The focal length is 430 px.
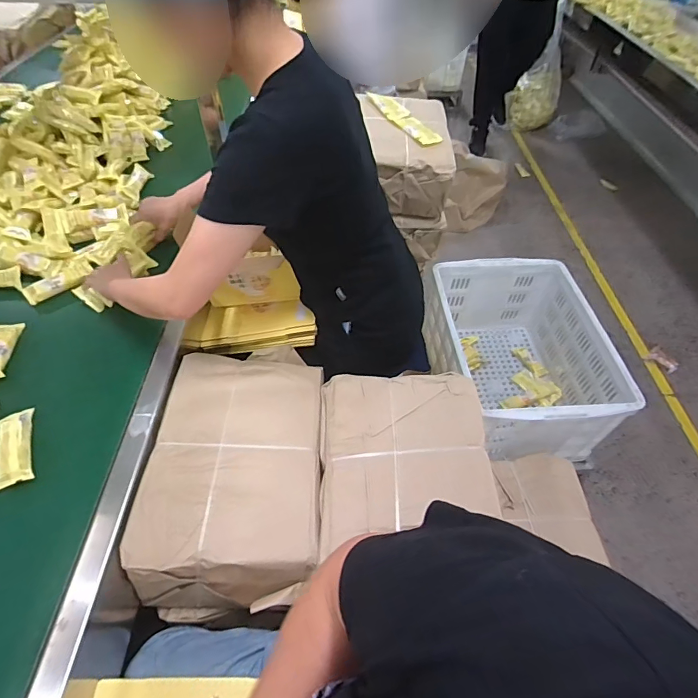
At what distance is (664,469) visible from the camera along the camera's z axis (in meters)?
1.48

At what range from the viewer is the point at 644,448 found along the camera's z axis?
4.996 feet

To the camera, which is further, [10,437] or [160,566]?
[10,437]

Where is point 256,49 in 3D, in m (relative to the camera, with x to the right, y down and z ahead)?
(-0.121, -0.392, 0.561)

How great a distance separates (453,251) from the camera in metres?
2.33

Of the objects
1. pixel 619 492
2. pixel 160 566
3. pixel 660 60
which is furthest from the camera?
pixel 660 60

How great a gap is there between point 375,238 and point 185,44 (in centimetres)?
40.9

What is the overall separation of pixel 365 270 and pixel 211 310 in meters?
0.38

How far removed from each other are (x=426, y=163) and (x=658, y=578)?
1338mm

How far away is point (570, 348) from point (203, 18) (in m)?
1.24

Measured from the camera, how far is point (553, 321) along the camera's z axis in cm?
137.1

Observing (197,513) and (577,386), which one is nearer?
(197,513)

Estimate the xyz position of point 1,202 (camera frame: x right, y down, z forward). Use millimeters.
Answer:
(-797, -336, 983)

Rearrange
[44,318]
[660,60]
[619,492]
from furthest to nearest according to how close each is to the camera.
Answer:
[660,60]
[619,492]
[44,318]

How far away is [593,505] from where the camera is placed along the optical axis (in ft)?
4.51

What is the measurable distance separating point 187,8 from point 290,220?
0.871ft

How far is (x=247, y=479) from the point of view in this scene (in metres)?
0.67

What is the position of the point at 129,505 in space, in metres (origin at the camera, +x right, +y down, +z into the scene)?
(-0.319, 0.227, 0.621)

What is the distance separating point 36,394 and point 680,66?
239.8 cm

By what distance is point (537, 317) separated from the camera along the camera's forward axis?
1425 mm

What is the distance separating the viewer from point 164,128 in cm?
139.3

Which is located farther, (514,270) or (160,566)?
(514,270)

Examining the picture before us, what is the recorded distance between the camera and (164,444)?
2.232 ft
